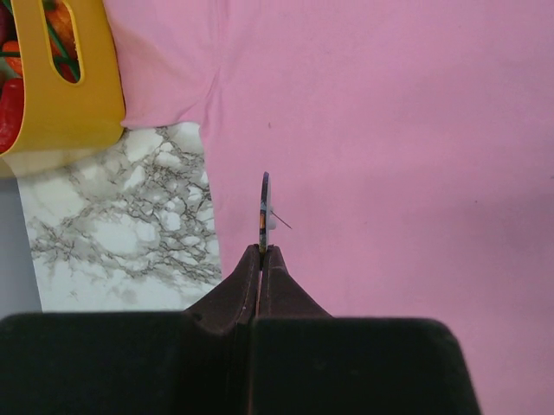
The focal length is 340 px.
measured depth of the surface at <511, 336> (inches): 9.6
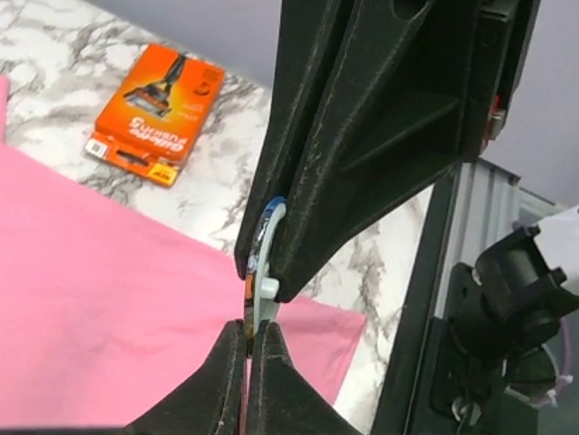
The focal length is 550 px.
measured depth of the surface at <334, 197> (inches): 6.0
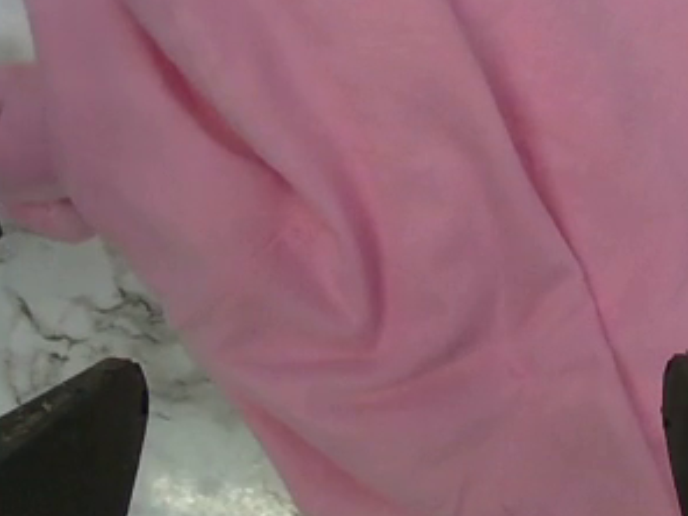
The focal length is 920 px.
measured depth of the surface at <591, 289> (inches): 10.0
